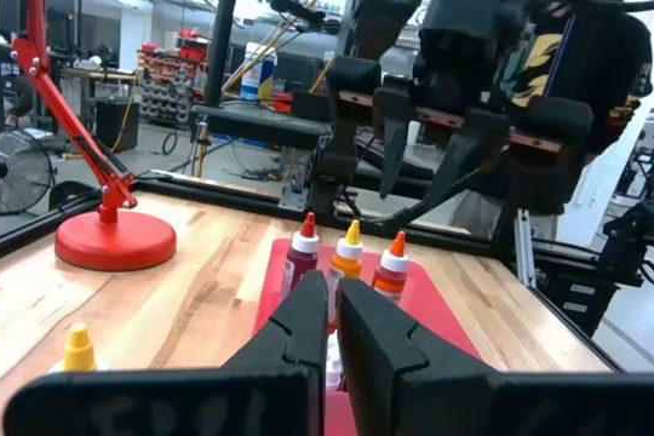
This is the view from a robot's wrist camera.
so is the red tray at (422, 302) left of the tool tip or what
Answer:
no
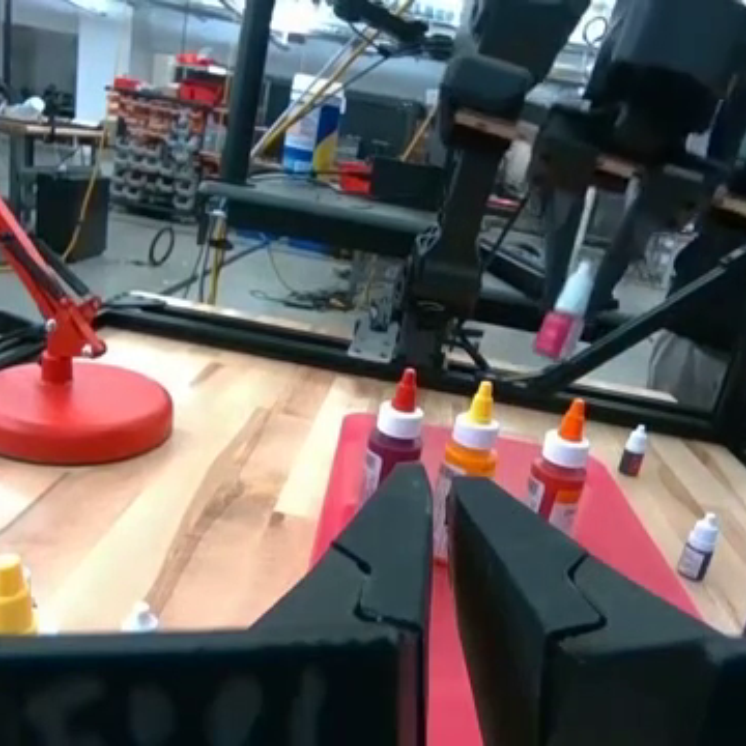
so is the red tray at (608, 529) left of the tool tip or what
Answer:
no
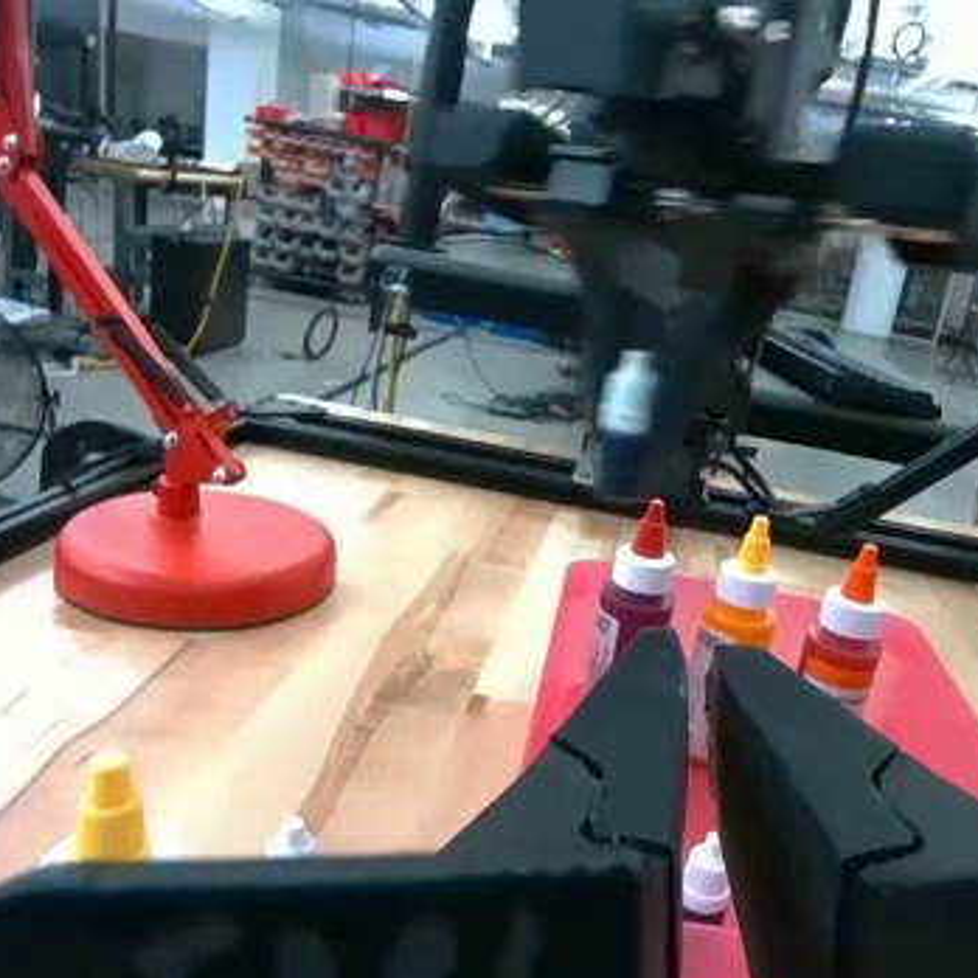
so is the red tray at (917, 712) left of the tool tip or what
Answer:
no
